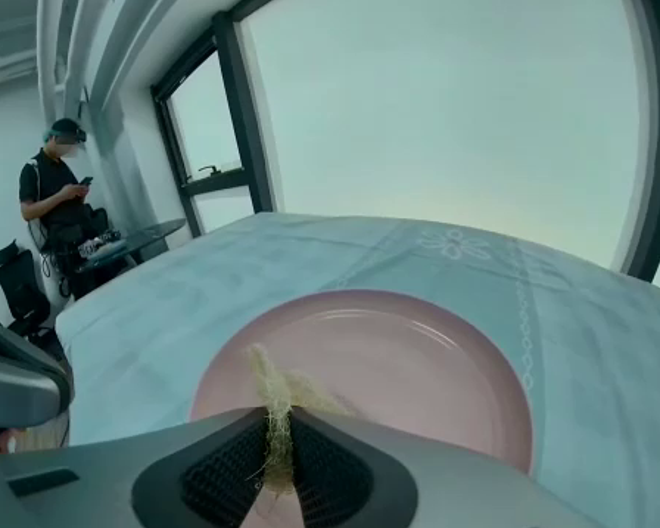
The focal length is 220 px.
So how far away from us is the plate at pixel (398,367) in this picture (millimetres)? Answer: 203 mm.
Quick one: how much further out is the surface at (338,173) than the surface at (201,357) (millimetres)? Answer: 813 mm.
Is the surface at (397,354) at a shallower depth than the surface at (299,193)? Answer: Yes.
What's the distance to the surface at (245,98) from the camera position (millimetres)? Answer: 981 mm.
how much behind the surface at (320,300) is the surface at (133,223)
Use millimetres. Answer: 1544 mm.
